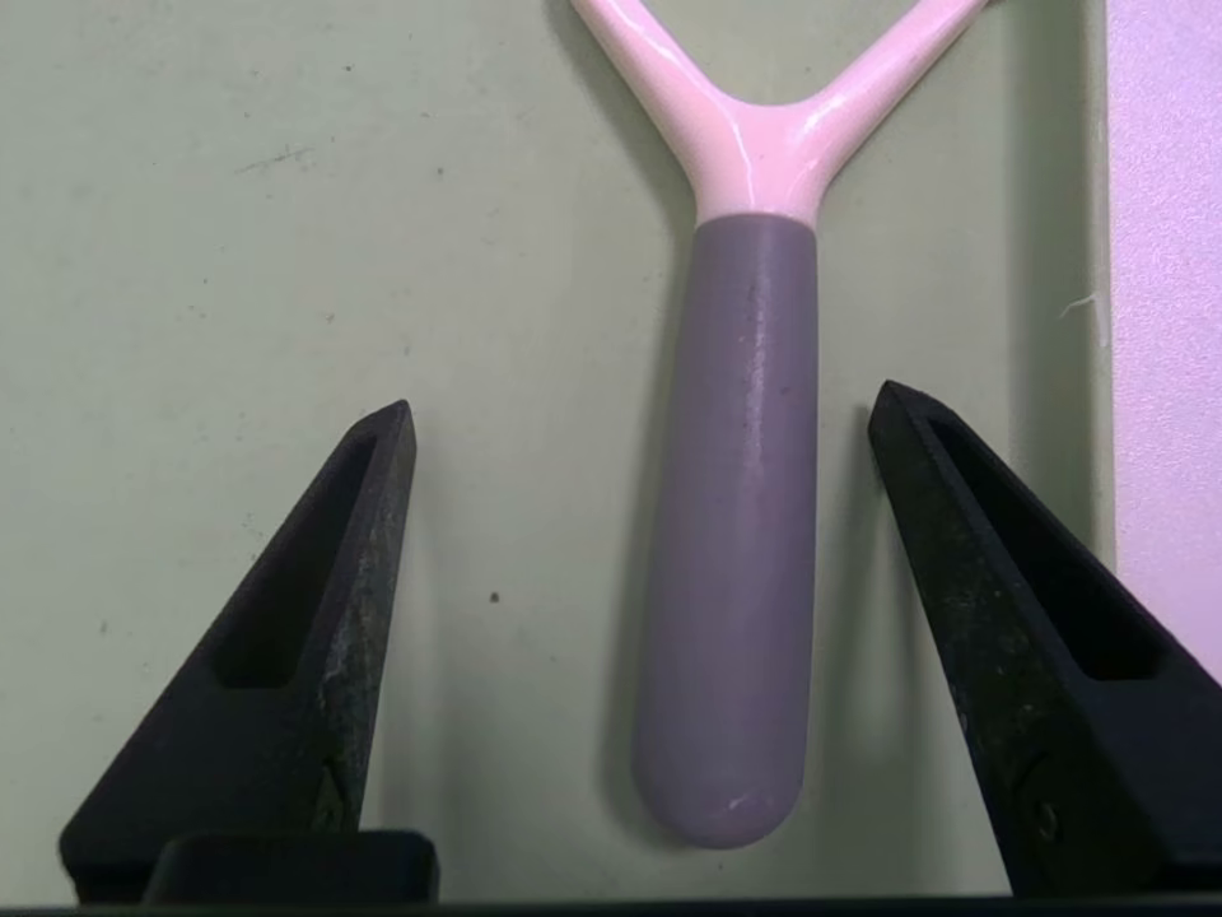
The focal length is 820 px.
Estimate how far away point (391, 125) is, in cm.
15.3
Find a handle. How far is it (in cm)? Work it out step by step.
Location: (747, 313)
Edges: (713, 845), (753, 214)
Size in pixels = √((753 − 713)² + (845 − 214)²) = 632 px
Physical size ≈ 8.5 cm
Distance from the camera = focal length × physical size / size in pixels = 820 × 8.5 / 632 = 11.0 cm
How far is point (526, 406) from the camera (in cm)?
13.7
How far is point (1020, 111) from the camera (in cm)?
13.8
